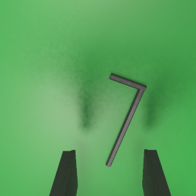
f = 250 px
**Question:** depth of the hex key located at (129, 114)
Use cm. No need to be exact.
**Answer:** Close to 13 cm.

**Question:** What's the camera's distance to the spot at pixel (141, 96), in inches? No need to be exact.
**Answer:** Looks like 5 in.

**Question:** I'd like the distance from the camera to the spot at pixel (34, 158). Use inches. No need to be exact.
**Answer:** Somewhere near 6 in.

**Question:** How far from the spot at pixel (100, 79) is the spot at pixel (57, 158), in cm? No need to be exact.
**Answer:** Somewhere around 6 cm.

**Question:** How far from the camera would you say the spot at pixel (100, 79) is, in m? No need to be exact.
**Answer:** Approximately 0.13 m.

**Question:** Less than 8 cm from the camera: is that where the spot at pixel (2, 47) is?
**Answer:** No

